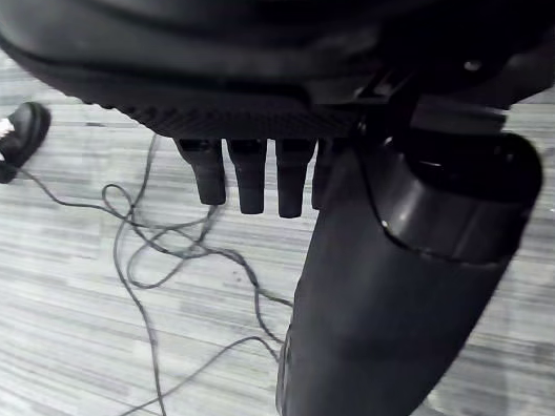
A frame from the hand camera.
> Who's closer to the camera, the surface at (x=77, y=311) or the surface at (x=383, y=299)?
the surface at (x=383, y=299)
> Who's closer to the camera, the surface at (x=377, y=310) or the surface at (x=9, y=61)?
the surface at (x=377, y=310)
> Who's closer to the camera, the surface at (x=430, y=189) or the surface at (x=78, y=338)?
the surface at (x=430, y=189)
> The surface at (x=271, y=321) is how far from the surface at (x=78, y=338)? Report lengths in cm.
54.1 cm
> Please compute the straight-line distance between the surface at (x=377, y=310) and the surface at (x=430, y=189). Report lengths in cm.
2.9 cm
> How far is the surface at (x=9, y=61) located from the surface at (x=383, y=299)? Report lengths in cm.
133.5 cm
